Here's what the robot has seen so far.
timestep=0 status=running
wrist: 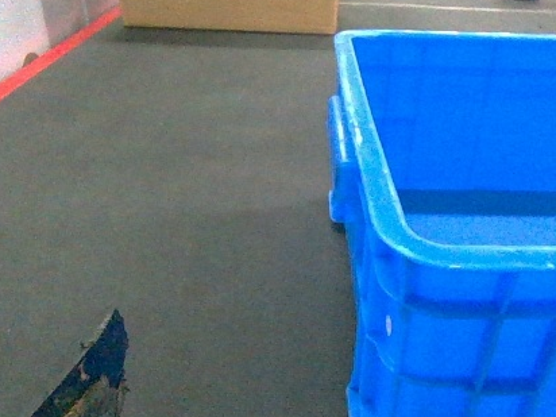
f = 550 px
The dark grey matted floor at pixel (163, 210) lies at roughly 556mm from the camera.
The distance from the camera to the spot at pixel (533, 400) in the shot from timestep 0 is 248mm.
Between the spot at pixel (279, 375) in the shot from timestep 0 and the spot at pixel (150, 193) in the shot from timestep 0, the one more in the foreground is the spot at pixel (279, 375) in the shot from timestep 0.
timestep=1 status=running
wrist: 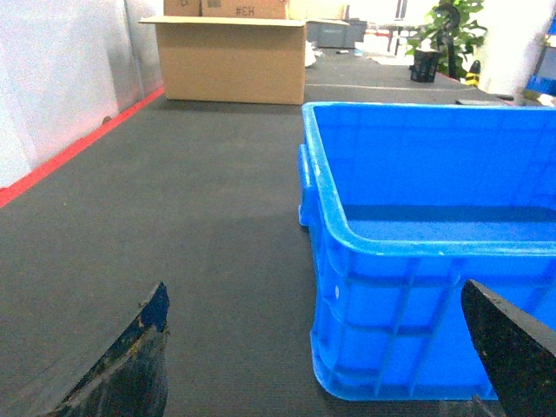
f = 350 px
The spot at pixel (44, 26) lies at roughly 745mm from the camera.
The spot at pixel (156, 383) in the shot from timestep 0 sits 366mm from the camera.
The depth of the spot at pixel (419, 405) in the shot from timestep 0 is 262mm.
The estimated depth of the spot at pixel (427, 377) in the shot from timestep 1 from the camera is 288mm.
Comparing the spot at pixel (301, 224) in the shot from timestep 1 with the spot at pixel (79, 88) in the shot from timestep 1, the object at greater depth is the spot at pixel (79, 88) in the shot from timestep 1.
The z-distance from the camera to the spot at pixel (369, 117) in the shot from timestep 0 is 317mm.
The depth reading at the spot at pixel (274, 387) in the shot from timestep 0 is 362mm.
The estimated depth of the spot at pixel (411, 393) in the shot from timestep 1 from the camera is 291mm.
